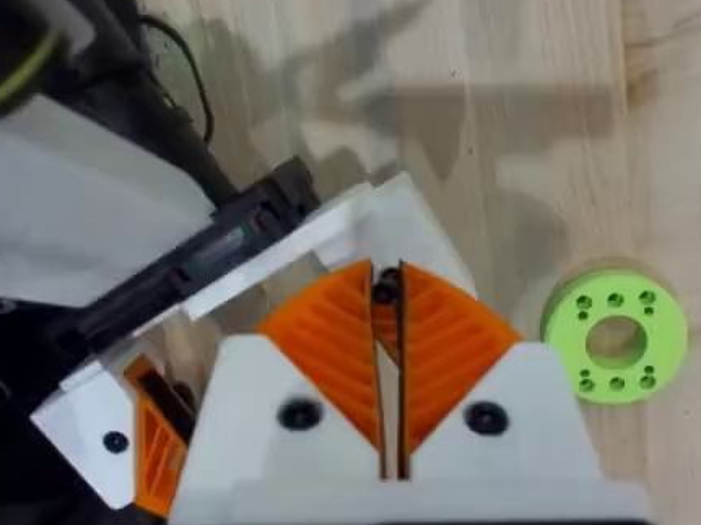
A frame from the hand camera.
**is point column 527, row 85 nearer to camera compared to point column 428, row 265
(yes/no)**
no

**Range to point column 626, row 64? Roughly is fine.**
35 cm

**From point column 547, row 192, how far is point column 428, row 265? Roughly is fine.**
20 cm

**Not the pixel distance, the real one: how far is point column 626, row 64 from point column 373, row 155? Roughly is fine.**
16 cm

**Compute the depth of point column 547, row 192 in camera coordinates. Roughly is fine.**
38 cm

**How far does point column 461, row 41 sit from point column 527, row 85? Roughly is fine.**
5 cm

